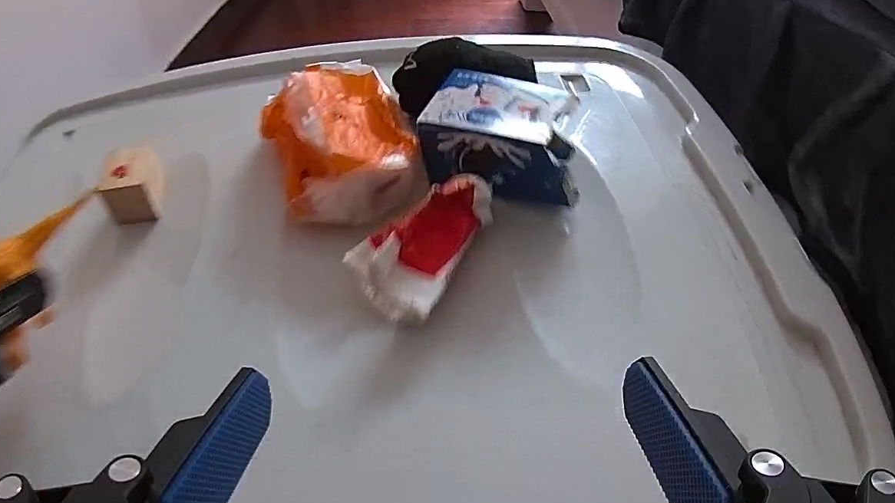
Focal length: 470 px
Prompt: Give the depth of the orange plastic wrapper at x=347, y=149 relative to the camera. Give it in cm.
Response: 23.8 cm

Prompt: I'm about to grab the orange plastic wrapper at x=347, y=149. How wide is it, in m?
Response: 0.073 m

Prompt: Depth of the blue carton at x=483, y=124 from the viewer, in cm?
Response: 23.0 cm

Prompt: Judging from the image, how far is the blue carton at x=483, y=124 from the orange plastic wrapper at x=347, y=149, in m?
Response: 0.071 m

